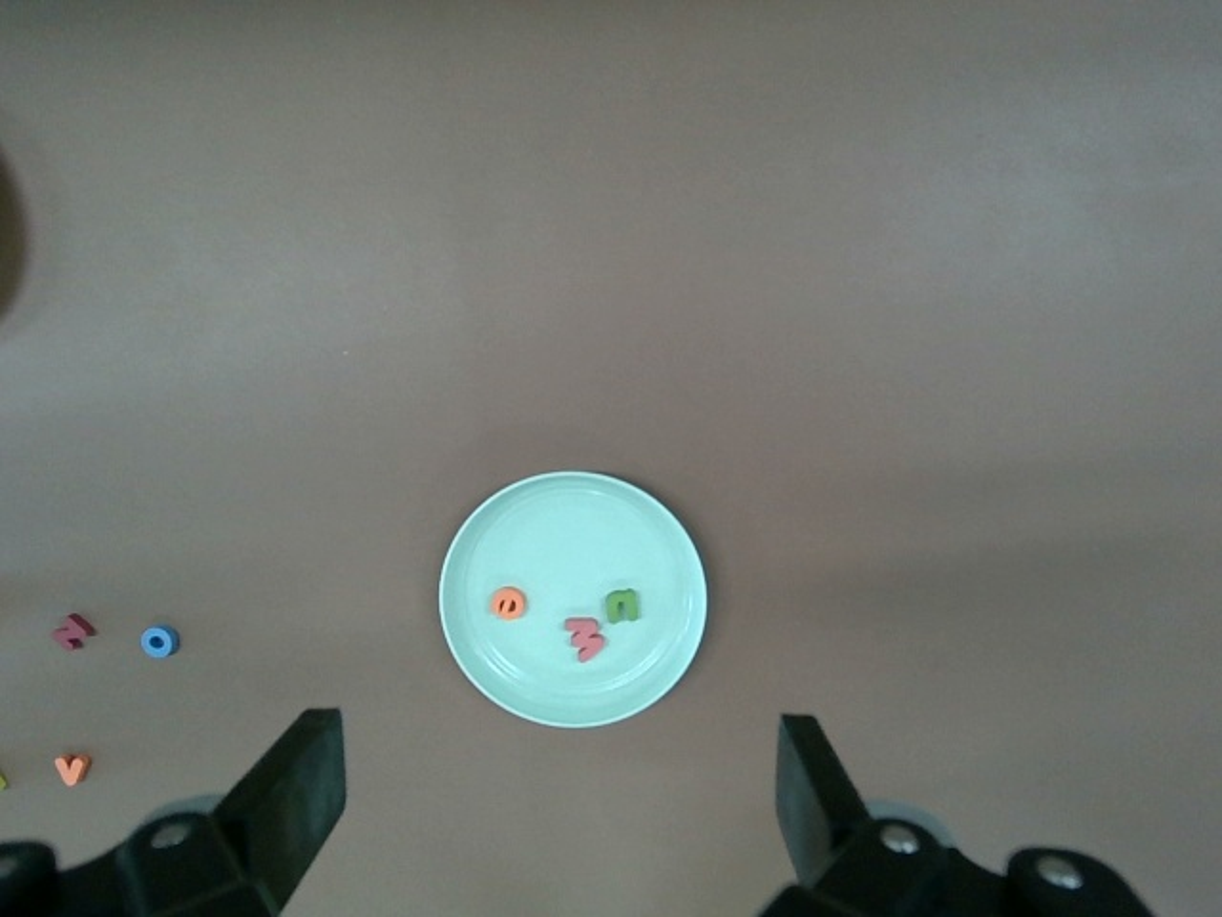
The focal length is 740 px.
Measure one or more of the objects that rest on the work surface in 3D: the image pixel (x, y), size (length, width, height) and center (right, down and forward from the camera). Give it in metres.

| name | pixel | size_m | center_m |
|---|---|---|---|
| turquoise plate | [545, 551] | [0.195, 0.192, 0.018] | [-0.029, 0.108, 0.562] |

